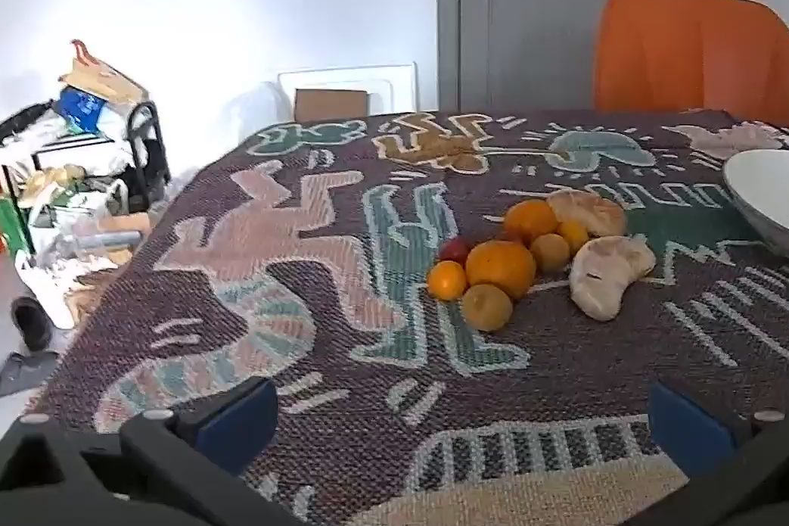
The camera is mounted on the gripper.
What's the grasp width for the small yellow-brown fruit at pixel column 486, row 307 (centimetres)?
2.9
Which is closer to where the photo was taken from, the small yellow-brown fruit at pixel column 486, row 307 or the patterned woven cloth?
small yellow-brown fruit
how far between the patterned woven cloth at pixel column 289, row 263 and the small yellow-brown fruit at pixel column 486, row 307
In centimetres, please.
14.6
